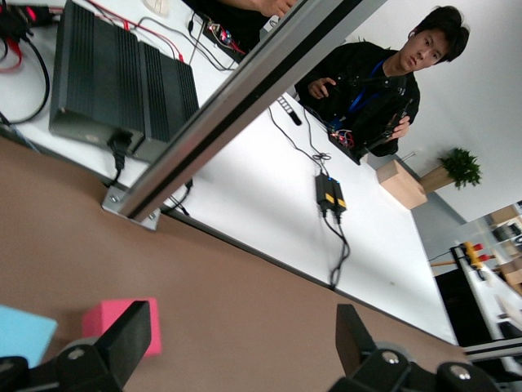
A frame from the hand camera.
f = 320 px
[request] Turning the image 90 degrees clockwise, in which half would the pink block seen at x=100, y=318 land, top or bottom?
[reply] Top
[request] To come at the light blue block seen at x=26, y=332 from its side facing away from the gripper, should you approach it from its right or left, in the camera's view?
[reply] Left
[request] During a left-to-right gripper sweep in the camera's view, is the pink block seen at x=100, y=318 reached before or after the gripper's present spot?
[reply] Before
